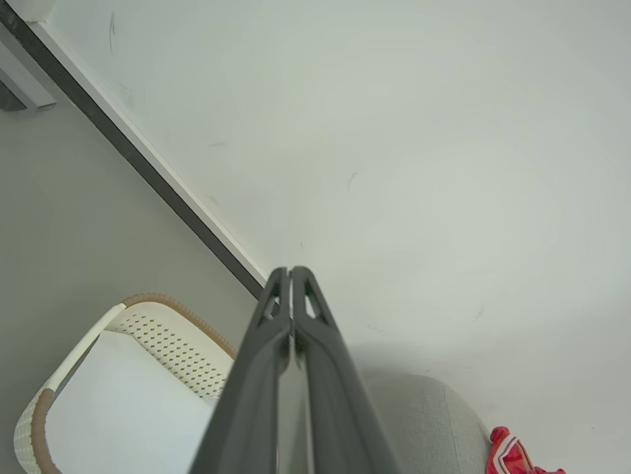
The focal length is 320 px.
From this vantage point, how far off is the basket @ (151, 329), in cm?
44.2
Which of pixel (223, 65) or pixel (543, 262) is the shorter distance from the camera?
pixel (223, 65)
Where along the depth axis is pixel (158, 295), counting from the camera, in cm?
40.5
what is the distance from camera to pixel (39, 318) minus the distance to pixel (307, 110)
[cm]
-17.8
